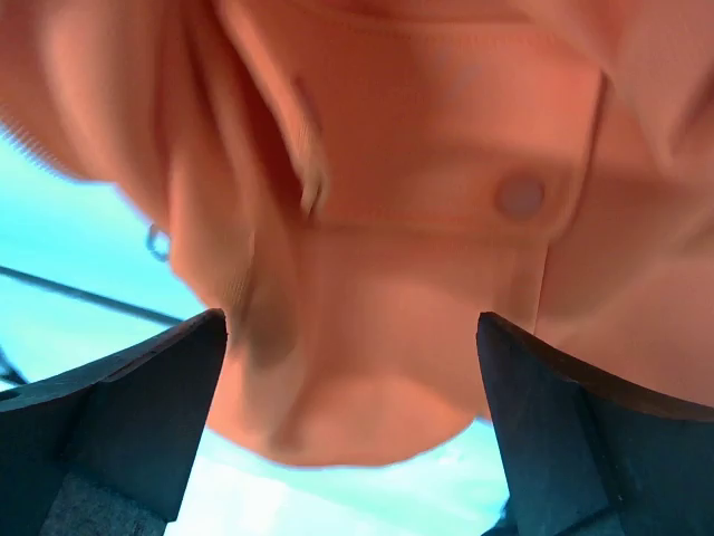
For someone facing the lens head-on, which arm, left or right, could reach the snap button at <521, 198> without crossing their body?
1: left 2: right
1
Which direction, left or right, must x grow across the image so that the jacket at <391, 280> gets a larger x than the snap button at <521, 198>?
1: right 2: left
2
